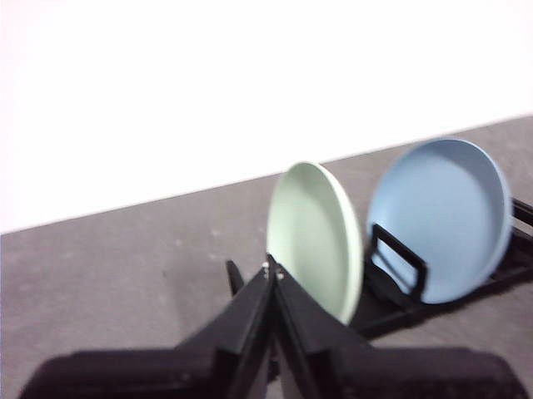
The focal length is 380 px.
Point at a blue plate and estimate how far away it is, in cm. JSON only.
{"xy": [440, 218], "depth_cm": 48.7}
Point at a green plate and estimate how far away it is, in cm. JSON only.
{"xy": [316, 239], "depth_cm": 43.6}
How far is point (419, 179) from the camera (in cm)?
51.3
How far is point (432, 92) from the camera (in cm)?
92.3
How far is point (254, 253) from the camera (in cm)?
60.2
